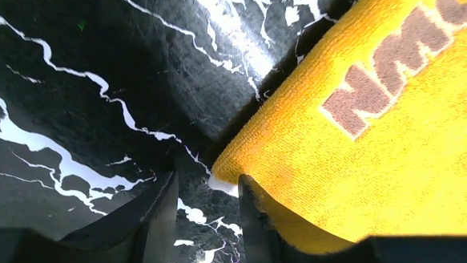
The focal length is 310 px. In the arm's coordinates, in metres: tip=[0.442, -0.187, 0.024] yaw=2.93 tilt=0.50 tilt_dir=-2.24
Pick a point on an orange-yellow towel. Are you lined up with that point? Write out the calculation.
Orange-yellow towel: pixel (371, 163)
Spot straight below the gripper: (203, 171)
Error right in the image ≈ 0.091 m
Error up in the image ≈ 0.000 m
Image right, in the arm's axes = (cos(yaw), sin(yaw)) = (cos(2.93), sin(2.93)) = (-0.978, 0.210)
Image up, in the arm's axes = (-sin(yaw), cos(yaw)) = (-0.210, -0.978)
Move = error right * image right + error up * image up = 0.091 * (-0.978, 0.210) + 0.000 * (-0.210, -0.978) = (-0.089, 0.019) m
Goal = tip + move = (0.442, -0.187) + (-0.089, 0.019) = (0.353, -0.168) m
Distance to move = sqrt((-0.089)^2 + 0.019^2) = 0.091 m
Lined up (within 0.02 m)? 0.091 >= 0.02, so no
